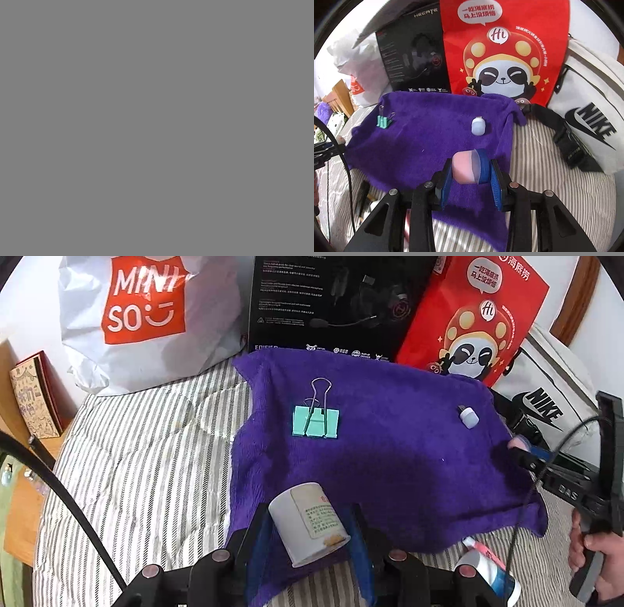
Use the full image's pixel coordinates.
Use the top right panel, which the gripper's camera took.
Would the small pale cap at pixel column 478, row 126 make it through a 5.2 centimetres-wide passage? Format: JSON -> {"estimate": true}
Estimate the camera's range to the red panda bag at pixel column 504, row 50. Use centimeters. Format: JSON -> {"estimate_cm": 16.6}
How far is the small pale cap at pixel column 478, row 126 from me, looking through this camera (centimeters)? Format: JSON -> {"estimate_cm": 19.4}
